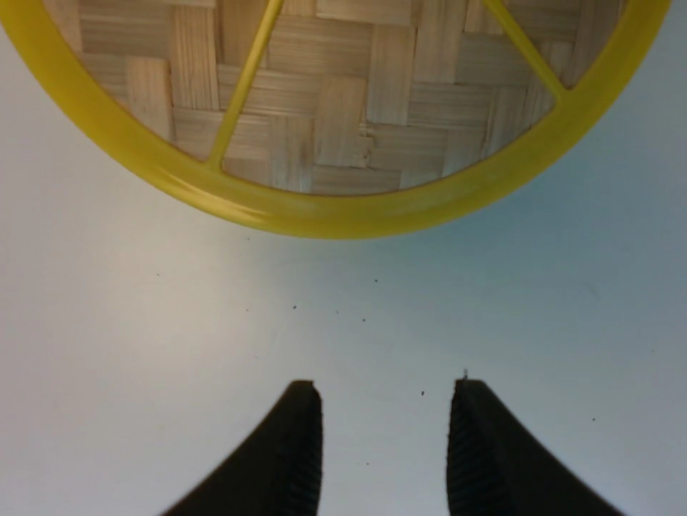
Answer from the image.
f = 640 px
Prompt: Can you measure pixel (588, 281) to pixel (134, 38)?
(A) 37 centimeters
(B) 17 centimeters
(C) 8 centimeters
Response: B

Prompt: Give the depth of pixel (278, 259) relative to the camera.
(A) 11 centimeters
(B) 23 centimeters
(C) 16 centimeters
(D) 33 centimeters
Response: B

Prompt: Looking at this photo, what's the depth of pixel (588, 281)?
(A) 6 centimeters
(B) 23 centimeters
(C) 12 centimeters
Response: B

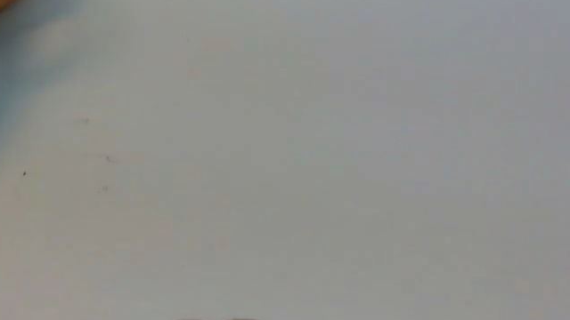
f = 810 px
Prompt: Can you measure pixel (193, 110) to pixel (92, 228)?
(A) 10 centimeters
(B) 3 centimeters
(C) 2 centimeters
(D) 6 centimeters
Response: A

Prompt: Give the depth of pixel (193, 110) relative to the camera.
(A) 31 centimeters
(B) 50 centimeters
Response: B

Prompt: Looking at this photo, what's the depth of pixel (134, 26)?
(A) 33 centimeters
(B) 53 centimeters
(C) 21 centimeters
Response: B

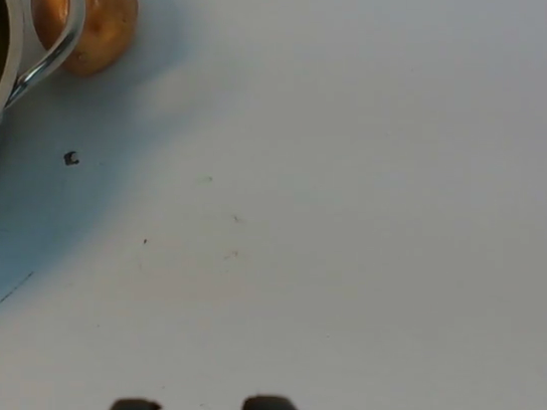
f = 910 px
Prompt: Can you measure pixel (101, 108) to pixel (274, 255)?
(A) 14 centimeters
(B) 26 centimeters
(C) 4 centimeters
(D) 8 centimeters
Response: A

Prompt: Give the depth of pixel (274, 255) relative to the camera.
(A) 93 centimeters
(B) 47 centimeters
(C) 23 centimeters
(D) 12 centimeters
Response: B

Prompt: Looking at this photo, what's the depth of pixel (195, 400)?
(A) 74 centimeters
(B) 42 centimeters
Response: B

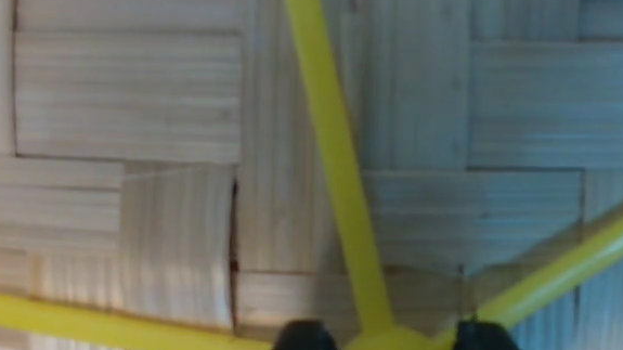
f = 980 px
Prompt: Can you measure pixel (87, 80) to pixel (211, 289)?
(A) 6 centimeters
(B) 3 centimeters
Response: B

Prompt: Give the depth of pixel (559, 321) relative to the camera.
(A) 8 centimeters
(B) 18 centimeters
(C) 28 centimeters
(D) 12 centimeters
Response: D

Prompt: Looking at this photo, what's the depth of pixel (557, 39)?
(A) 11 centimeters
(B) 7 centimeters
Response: A

